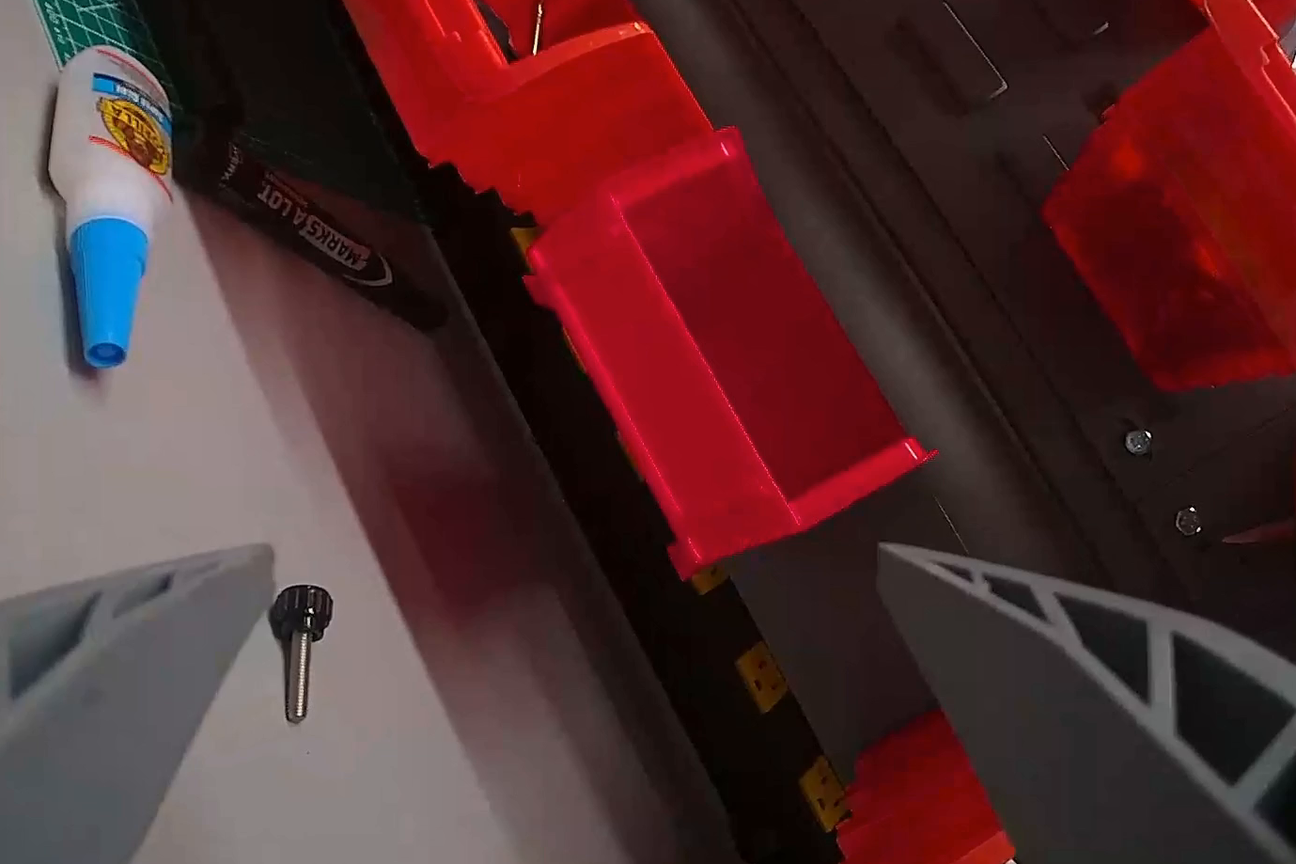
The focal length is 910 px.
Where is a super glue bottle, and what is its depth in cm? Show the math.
Location: (112, 135)
Edge pixels: (66, 208), (169, 205)
Span in the image = sqrt((169 - 66)^2 + (208 - 205)^2) = 103 px
Real span ≈ 2.6 cm
Distance = focal length * real span / span in the image = 910 * 2.6 / 103 = 23.0 cm
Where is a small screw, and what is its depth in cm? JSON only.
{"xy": [304, 608], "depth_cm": 21.8}
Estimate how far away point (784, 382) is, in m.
0.354
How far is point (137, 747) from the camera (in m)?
0.081
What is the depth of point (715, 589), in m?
0.465
